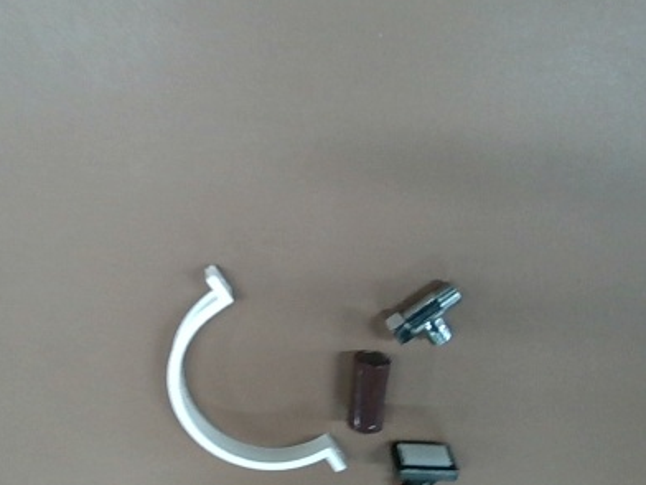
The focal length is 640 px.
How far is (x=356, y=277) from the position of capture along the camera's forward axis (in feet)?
1.64

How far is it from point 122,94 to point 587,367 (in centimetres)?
42.4

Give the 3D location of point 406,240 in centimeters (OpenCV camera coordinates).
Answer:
(6.2, -0.1, 49.7)

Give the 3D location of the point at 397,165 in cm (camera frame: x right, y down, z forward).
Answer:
(5.3, -5.5, 48.3)

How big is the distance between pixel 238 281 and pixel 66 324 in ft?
0.46

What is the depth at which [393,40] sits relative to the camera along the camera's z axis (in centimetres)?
46.1

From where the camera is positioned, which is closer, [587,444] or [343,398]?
[343,398]

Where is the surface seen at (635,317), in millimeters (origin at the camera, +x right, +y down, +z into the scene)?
(249, 62, 534)

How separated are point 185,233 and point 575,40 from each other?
307 mm

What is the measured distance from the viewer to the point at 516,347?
1.737 ft

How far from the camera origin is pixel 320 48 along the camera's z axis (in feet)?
1.50

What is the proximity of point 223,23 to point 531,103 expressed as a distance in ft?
0.74

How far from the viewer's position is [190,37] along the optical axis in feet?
1.46

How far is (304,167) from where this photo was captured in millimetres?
475

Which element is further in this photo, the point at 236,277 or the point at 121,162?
the point at 236,277

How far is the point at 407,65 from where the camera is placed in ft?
1.53

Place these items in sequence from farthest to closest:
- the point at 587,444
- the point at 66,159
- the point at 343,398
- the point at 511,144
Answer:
the point at 587,444
the point at 343,398
the point at 511,144
the point at 66,159

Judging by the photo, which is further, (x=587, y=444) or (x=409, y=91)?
(x=587, y=444)

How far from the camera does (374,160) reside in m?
0.48

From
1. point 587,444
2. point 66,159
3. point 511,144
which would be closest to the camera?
point 66,159

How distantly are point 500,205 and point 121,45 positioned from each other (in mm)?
297

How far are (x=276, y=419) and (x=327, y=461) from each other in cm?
6.1

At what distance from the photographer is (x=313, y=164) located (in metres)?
0.48
